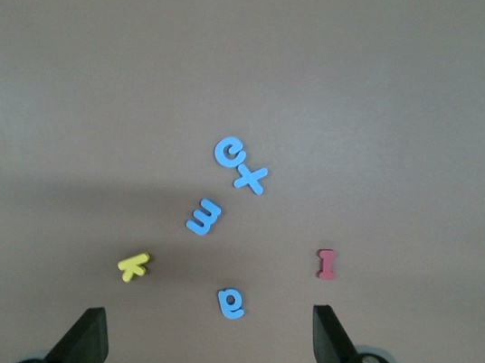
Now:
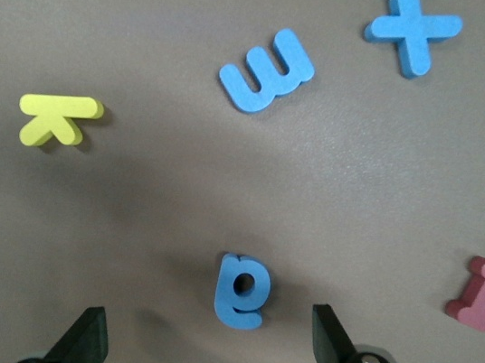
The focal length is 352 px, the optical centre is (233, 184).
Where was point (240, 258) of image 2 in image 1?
[224, 290]
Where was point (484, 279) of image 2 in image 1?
[322, 258]
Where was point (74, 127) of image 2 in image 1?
[141, 267]
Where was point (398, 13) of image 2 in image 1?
[242, 176]
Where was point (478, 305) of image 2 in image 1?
[325, 269]
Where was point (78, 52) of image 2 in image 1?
[131, 238]
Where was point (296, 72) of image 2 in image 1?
[214, 213]
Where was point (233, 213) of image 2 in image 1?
[215, 273]
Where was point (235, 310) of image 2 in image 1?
[231, 311]
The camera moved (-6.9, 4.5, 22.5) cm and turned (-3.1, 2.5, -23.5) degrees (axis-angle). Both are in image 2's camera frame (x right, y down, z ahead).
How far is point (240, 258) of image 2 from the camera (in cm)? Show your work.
Match in image 1: (224, 290)
Lens distortion: small
With the camera's turn undone = (224, 290) rotated by (3.1, -2.5, 23.5) degrees = (172, 255)
Disparity in x = 172 - 240 = -68 px
Pixels from centre = 172 - 233 = -61 px
Depth = (focal length × move right - pixels from centre × move ahead) / disparity = (352 × (-6.9) - (-61) × 22.5) / (-68) = (-2428.8 - (-1372.5)) / (-68) = -1056.3 / (-68) = 15.5 cm
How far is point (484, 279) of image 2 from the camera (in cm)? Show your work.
Match in image 1: (322, 258)
Lens distortion: small
With the camera's turn undone = (322, 258) rotated by (3.1, -2.5, 23.5) degrees = (273, 264)
Disparity in x = 273 - 484 = -211 px
Pixels from centre = 273 - 233 = 40 px
Depth = (focal length × move right - pixels from centre × move ahead) / disparity = (352 × (-6.9) - 40 × 22.5) / (-211) = (-2428.8 - 900) / (-211) = -3328.8 / (-211) = 15.8 cm
